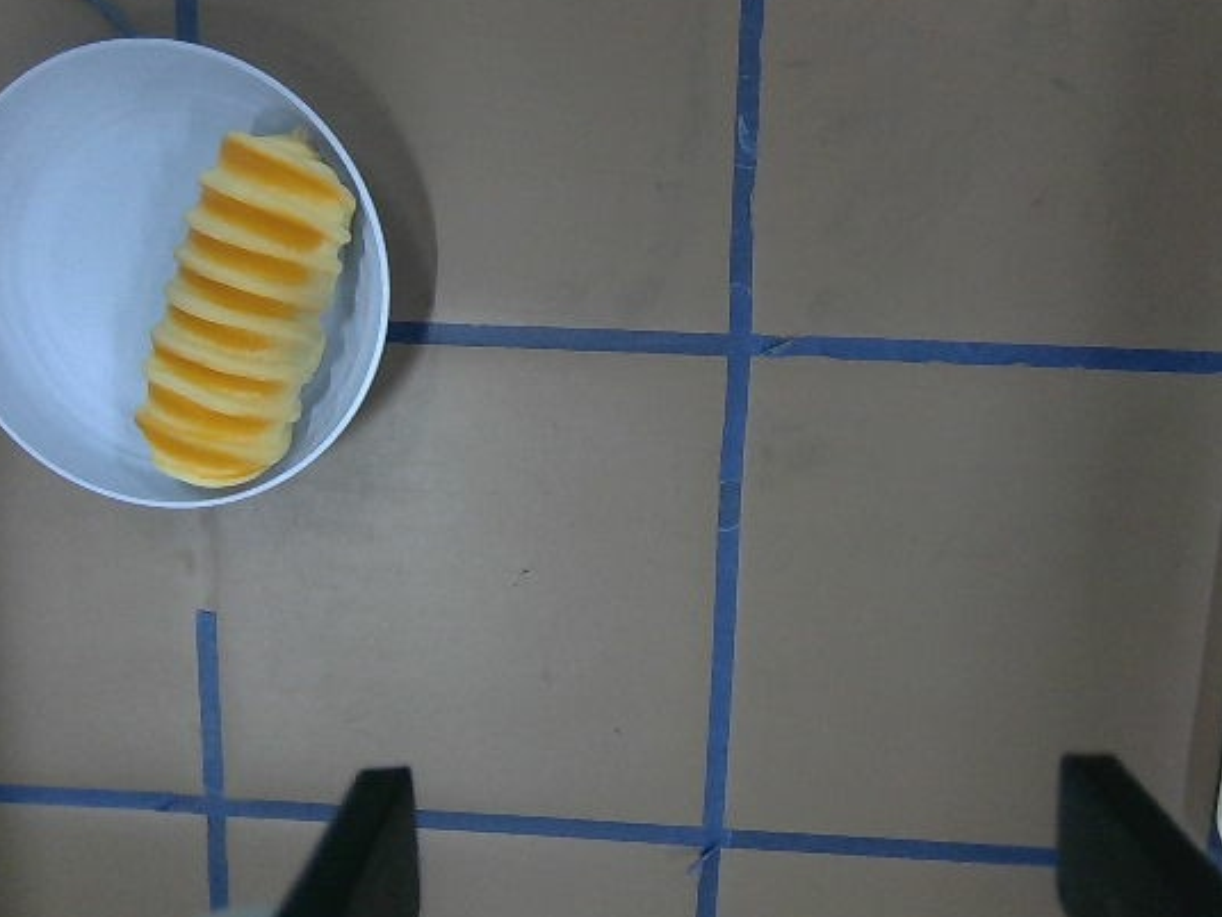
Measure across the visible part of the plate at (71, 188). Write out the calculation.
Physical size ≈ 19.6 cm
Opposite edges: (161, 39), (161, 505)
Size in pixels = 505 - 39 = 466 px
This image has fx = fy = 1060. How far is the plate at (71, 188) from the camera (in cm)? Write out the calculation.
Distance = focal length * physical size / size in pixels = 1060 * 19.6 / 466 = 44.6 cm
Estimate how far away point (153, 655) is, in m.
0.503
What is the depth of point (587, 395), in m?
0.472
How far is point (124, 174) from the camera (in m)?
0.462
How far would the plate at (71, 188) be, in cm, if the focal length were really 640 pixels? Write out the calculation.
Distance = focal length * physical size / size in pixels = 640 * 19.6 / 466 = 26.9 cm
